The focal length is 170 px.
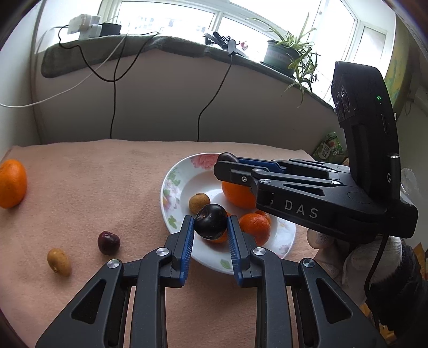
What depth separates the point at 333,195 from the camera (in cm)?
7.1

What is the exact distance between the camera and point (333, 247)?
91 millimetres

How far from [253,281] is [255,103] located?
48.7 cm

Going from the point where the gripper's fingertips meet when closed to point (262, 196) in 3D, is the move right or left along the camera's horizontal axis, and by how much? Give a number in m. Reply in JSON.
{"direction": "right", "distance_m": 0.031}

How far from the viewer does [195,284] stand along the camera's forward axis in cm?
13.9

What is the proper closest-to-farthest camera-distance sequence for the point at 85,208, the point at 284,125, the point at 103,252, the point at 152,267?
the point at 152,267
the point at 103,252
the point at 85,208
the point at 284,125

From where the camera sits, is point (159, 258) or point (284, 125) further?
point (284, 125)

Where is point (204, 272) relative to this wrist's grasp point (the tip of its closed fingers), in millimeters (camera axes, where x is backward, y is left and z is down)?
(-20, 6, 64)

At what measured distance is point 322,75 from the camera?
1227 millimetres

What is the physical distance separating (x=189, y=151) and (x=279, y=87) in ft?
1.23

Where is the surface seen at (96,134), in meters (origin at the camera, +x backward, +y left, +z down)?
(-0.347, 0.299, -0.115)

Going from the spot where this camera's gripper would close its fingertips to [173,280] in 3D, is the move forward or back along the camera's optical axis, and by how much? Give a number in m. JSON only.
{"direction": "back", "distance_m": 0.065}

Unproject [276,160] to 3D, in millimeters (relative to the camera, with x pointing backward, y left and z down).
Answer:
(-159, -68, -18)

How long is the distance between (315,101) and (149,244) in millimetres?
706

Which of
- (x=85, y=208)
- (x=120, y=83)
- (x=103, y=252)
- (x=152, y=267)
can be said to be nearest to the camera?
(x=152, y=267)

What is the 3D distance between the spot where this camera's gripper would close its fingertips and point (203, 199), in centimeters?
6.1

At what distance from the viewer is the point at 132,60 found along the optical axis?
261 mm

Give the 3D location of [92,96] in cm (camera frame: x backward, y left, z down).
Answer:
(-27.7, 27.9, -19.2)

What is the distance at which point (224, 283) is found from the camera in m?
0.14

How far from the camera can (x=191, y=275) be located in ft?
0.48

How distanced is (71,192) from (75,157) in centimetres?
7.4

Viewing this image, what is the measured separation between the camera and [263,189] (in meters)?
0.09

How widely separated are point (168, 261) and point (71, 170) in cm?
22.4

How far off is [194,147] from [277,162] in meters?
0.18

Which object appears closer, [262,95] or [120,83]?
[120,83]

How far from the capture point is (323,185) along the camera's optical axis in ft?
0.29

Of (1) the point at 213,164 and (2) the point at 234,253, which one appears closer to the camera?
(2) the point at 234,253
